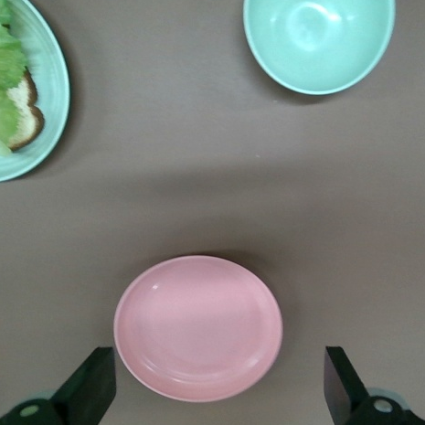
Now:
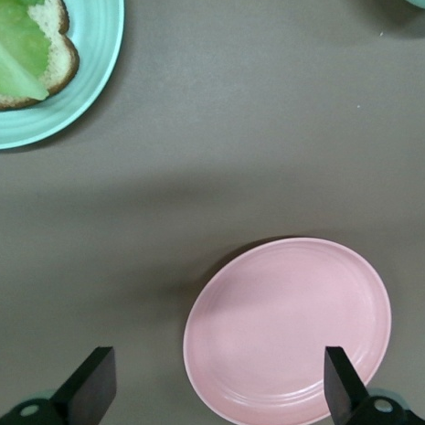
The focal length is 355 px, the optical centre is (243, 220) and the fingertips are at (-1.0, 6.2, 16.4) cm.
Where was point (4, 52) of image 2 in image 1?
out of view
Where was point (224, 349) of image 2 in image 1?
[149, 334]
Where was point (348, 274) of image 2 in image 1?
[247, 286]
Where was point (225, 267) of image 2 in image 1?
[147, 271]
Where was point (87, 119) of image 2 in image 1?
[51, 160]
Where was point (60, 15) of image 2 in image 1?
[28, 94]
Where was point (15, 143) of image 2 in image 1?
[0, 178]
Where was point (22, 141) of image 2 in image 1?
[4, 177]
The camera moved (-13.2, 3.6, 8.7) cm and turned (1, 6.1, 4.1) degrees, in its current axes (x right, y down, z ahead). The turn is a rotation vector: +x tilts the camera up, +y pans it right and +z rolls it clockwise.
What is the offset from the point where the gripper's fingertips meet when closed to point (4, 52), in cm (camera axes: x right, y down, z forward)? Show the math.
Match in image 1: out of view, so can't triangulate
Depth by eye ~ 20.9 cm
Right of the camera ~ -14.2 cm
Down from the camera ~ -10.0 cm
From the fingertips = (right, down, depth) - fingertips = (-14.2, -10.0, 20.9) - (-1.0, 6.2, 16.4) = (-13.2, -16.2, 4.5) cm
If I closed now, would that point be between the fingertips? no
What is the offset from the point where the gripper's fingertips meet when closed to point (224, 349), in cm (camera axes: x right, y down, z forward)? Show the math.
Match in image 1: (149, 334)
Lens distortion: small
With the camera's turn undone = (149, 334) rotated by (-1, -6.1, -4.1) degrees = (116, 353)
Disparity in x = 116 - 224 = -108 px
Pixels from centre = 116 - 243 = -127 px
Depth = (focal length * move right - pixels from centre * move ahead) / disparity = (355 * (-13.2) - (-127) * 8.7) / (-108) = (-4686 - (-1104.9)) / (-108) = -3581.1 / (-108) = 33.2 cm
Right of the camera = (x - centre x) * depth / focal length = (224 - 243) * 33.2 / 355 = -1.8 cm
Down from the camera = (y - centre y) * depth / focal length = (349 - 220) * 33.2 / 355 = 12.1 cm
From the fingertips = (right, down, depth) - fingertips = (-1.8, 12.1, 33.2) - (-1.0, 6.2, 16.4) = (-0.8, 5.9, 16.8) cm
If I closed now, would that point be between the fingertips? no
